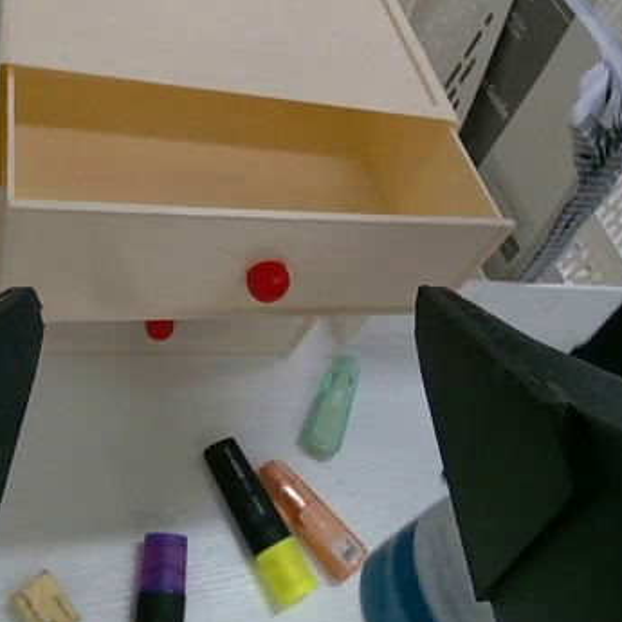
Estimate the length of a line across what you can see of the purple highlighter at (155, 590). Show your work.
Actual size ≈ 2.6 cm
Edge pixels: (137, 589), (184, 592)
Apparent size = √((184 - 137)² + (592 - 589)²) = 47 px
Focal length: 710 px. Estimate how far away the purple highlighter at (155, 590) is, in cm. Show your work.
Depth = focal length × actual size / apparent size = 710 × 2.6 / 47 = 39.3 cm
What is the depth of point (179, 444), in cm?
46.3
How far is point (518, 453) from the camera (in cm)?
9.1
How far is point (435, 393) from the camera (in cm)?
13.1
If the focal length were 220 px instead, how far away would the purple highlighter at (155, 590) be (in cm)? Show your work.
Depth = focal length × actual size / apparent size = 220 × 2.6 / 47 = 12.2 cm
